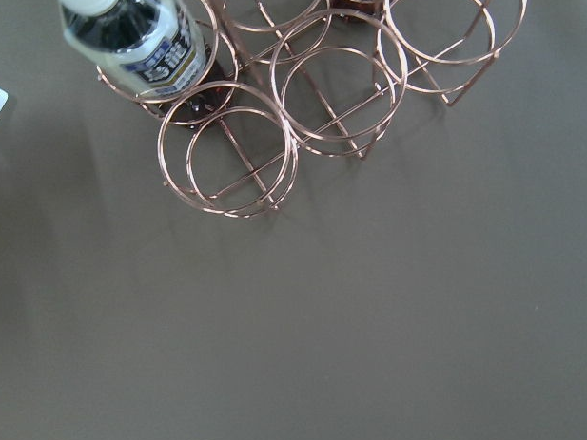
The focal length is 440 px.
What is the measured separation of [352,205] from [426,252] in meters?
0.077

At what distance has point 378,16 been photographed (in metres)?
0.392

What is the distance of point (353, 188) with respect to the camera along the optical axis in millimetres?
397

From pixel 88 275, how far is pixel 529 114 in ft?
1.391

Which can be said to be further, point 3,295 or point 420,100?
point 3,295

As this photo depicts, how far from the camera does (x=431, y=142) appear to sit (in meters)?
0.393

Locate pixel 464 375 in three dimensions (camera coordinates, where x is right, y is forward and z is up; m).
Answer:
(0.148, 0.383, -0.135)

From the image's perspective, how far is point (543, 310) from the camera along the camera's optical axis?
379 millimetres

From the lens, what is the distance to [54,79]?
42.5 cm

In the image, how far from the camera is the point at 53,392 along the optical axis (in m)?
0.412

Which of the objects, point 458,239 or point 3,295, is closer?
point 458,239

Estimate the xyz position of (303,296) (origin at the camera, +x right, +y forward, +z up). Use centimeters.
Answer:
(0.9, 39.7, -6.8)

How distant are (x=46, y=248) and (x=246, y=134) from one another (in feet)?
0.721

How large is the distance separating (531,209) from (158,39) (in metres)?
0.327

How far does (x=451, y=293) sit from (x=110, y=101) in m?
0.359

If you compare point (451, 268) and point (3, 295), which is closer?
point (451, 268)

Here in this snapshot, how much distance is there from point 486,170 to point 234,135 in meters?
0.227

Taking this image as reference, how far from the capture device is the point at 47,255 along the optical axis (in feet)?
1.374

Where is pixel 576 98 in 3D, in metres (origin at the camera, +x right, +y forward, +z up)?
(0.245, 0.384, 0.106)

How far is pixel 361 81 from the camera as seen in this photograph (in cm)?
39.9

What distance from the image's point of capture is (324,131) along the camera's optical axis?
1.314 ft
